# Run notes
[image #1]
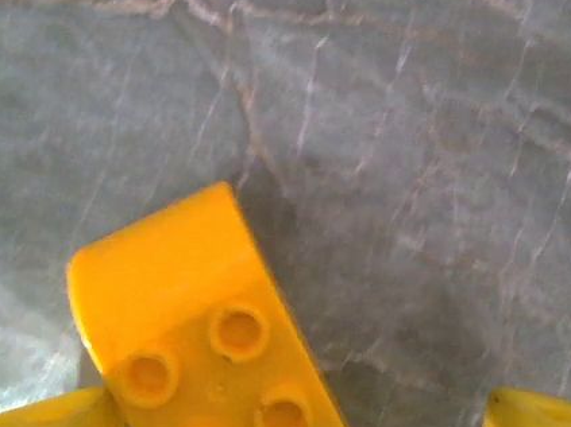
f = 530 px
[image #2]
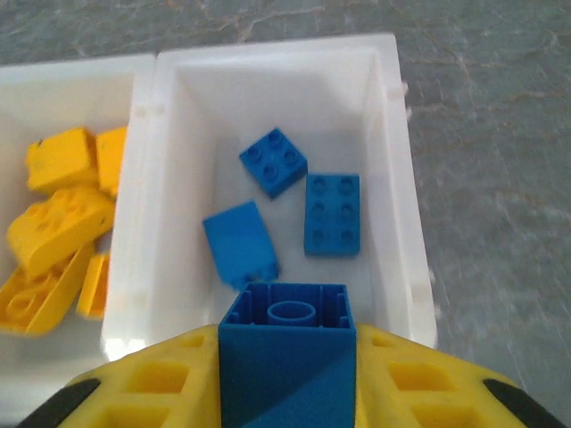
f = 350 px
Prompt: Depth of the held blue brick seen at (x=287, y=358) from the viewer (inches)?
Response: About 3.1 inches.

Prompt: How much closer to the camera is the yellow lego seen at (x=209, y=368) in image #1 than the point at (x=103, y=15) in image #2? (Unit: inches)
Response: 8.3 inches.

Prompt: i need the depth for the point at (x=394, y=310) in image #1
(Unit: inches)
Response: About 4.2 inches.

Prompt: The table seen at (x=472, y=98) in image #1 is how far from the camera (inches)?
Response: About 4.2 inches.

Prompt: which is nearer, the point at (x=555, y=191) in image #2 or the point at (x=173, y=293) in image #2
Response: The point at (x=173, y=293) in image #2.

